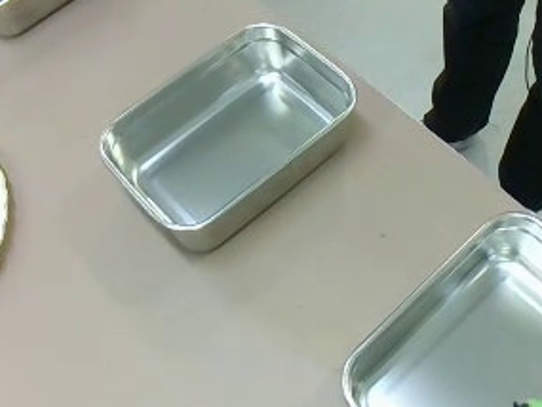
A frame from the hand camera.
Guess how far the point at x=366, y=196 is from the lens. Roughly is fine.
Around 0.54 meters.
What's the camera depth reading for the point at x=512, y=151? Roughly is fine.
Around 1.36 meters.
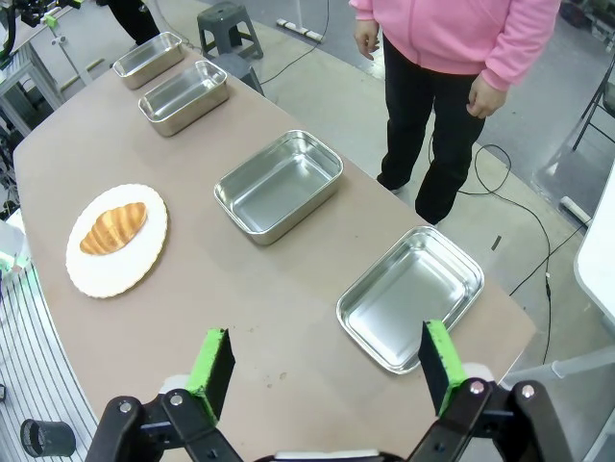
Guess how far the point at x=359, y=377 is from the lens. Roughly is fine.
Around 0.43 meters.
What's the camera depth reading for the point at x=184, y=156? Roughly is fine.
Around 0.63 meters.
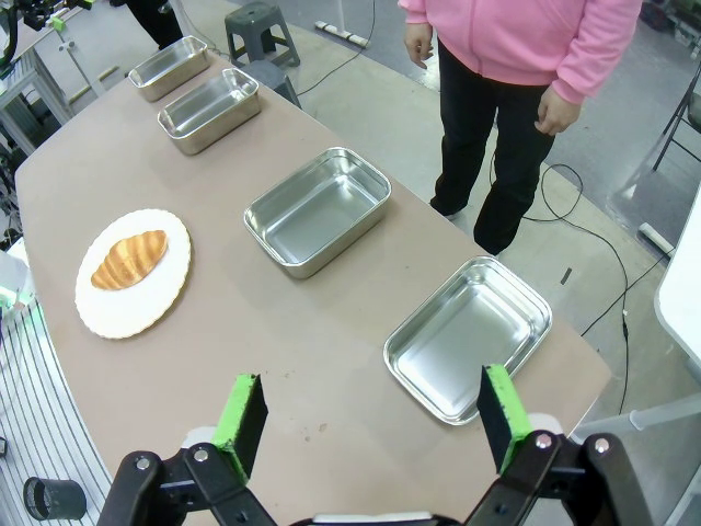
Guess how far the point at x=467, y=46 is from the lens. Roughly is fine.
Around 0.72 meters.
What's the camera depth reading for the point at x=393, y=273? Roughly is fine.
Around 0.52 meters.
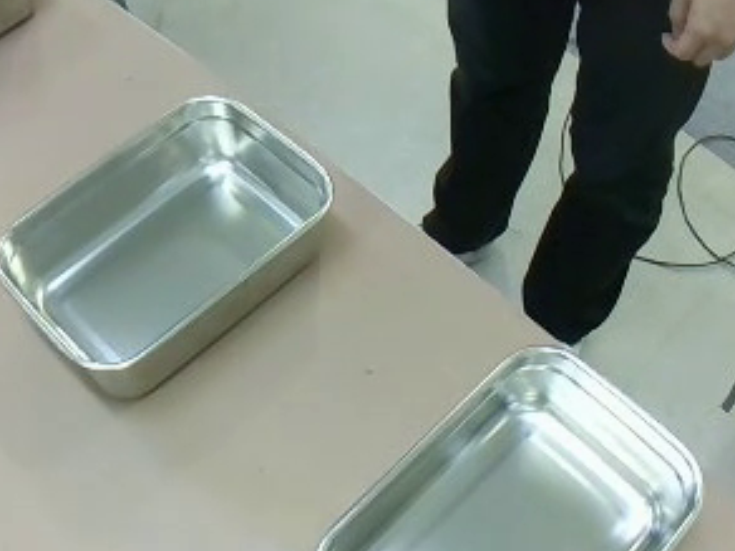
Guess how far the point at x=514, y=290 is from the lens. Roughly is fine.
Around 1.66 meters.
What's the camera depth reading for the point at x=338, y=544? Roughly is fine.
Around 0.43 meters.
